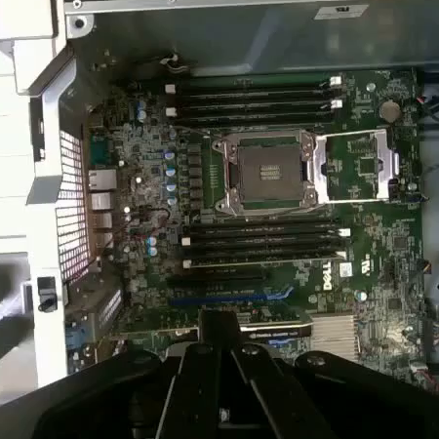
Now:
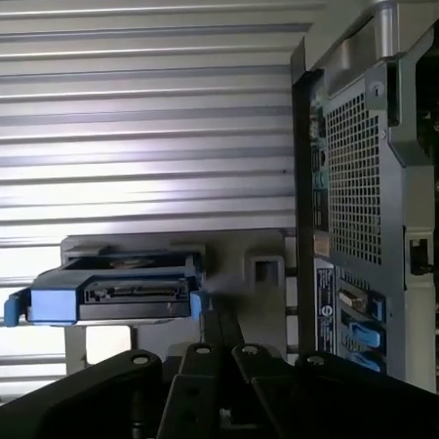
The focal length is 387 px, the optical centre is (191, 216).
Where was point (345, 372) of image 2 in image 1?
on the gripper
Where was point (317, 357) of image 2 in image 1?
on the gripper
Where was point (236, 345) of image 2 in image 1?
on the gripper
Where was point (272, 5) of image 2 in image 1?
hidden
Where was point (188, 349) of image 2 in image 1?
on the gripper
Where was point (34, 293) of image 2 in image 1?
out of view
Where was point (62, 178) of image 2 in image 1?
out of view
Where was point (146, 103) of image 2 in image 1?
out of view
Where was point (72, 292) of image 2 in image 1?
out of view
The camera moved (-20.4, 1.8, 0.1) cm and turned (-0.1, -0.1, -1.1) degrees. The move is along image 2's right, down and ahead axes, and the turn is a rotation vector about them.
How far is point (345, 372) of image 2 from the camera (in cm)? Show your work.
Same point in image 1: it moves with the camera, so can't triangulate
Estimated depth ≈ 11.0 cm
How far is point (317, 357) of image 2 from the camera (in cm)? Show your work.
Same point in image 1: it moves with the camera, so can't triangulate
Estimated depth ≈ 11.8 cm
